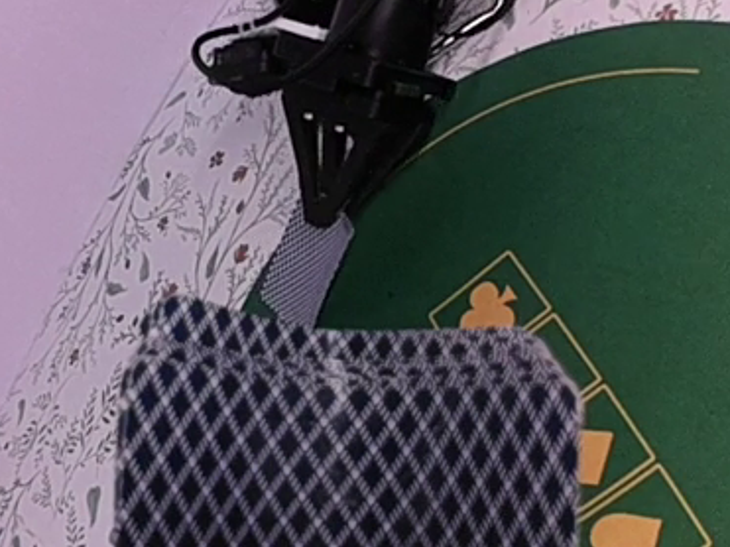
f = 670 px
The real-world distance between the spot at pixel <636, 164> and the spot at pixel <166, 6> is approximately 19.2 in.
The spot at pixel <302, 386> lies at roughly 2.8 in from the camera.
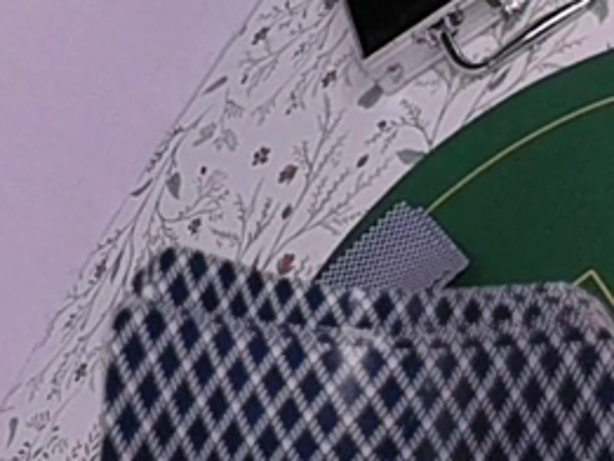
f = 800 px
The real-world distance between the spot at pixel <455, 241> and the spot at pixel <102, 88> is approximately 13.9 in.
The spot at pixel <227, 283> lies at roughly 3.2 in from the camera.
